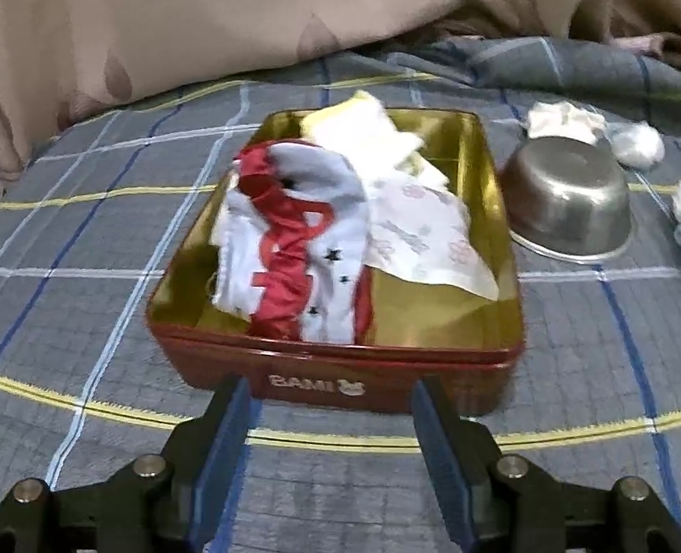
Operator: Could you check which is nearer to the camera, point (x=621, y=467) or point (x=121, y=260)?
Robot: Point (x=621, y=467)
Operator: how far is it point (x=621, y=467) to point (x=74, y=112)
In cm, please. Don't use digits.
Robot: Seventy-nine centimetres
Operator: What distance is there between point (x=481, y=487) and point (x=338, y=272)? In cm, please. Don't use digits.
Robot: Sixteen centimetres
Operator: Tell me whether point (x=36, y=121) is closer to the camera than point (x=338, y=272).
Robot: No
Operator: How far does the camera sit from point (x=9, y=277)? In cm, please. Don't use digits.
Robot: Thirty centimetres
